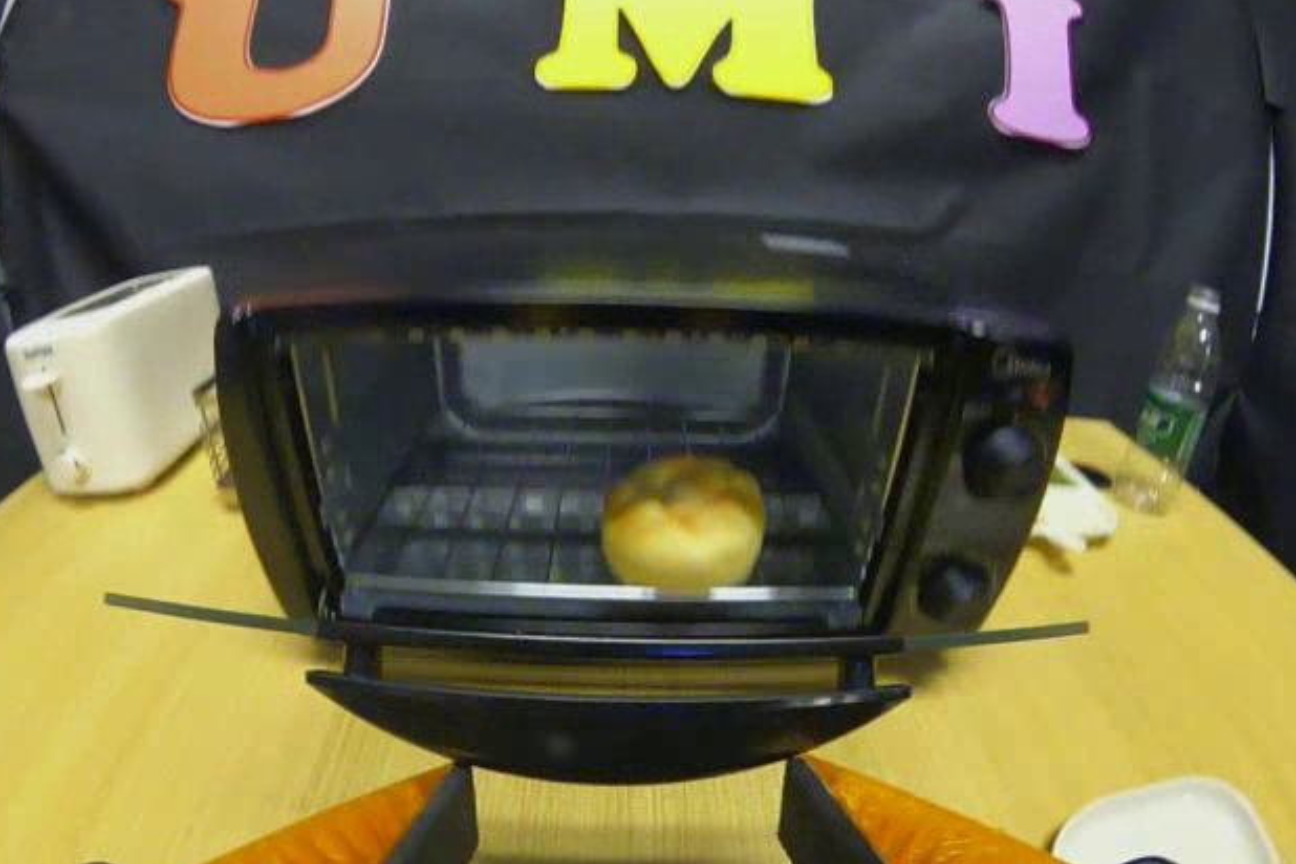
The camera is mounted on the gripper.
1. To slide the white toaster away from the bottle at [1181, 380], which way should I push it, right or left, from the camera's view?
Left.
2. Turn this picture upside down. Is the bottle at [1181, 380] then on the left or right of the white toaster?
Left.
